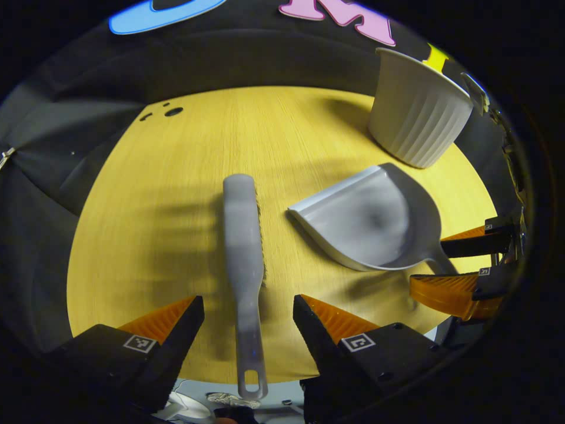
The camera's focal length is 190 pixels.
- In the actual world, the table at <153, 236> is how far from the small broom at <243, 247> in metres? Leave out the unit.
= 0.136
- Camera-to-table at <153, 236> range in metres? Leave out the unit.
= 0.197
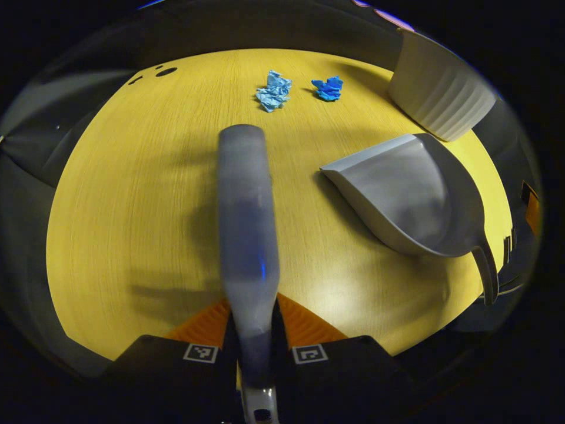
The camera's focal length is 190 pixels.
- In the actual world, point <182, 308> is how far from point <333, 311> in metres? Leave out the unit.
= 0.135
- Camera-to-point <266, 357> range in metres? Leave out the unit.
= 0.082
